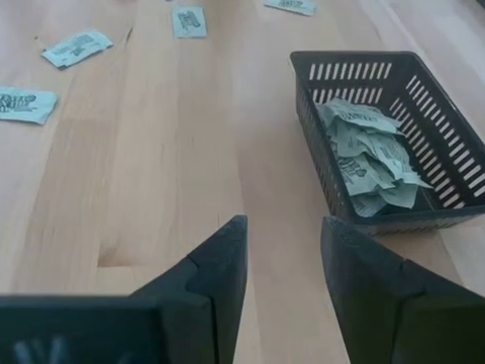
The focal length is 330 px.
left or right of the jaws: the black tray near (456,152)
right
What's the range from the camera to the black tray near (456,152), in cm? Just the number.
23.3
